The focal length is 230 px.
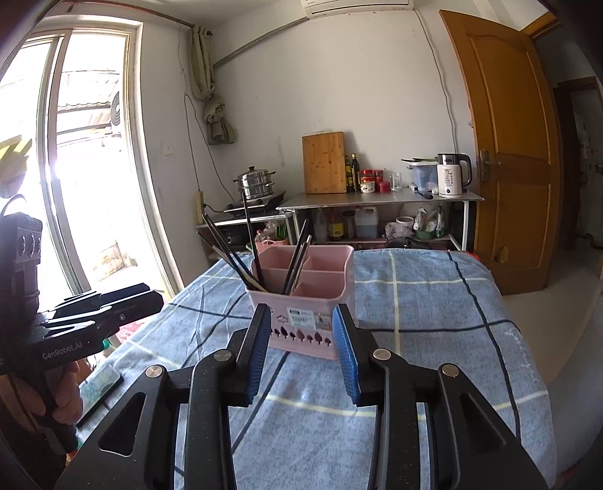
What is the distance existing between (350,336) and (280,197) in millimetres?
1607

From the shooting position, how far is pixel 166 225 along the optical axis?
4.311 ft

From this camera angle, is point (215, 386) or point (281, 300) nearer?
point (215, 386)

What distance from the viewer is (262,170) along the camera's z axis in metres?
1.48

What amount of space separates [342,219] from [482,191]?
3.236 ft

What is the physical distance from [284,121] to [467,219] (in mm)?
1424

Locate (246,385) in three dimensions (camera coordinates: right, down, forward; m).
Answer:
(-0.019, 0.046, 0.070)

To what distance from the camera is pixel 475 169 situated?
1.16 metres

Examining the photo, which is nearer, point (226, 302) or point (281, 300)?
point (281, 300)

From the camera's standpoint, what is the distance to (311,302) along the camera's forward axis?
0.29 meters

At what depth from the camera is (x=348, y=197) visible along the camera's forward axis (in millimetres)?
1390

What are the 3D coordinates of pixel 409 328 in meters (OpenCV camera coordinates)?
(0.178, 0.123, 0.334)

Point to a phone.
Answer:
[98, 388]

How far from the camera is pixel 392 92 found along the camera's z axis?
1.24 meters

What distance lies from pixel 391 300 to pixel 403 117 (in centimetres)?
145.7

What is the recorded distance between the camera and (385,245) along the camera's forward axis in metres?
1.39

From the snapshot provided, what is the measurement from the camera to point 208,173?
161.9cm

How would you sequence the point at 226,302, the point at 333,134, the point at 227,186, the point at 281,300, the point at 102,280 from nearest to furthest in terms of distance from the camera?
the point at 281,300 → the point at 226,302 → the point at 333,134 → the point at 227,186 → the point at 102,280
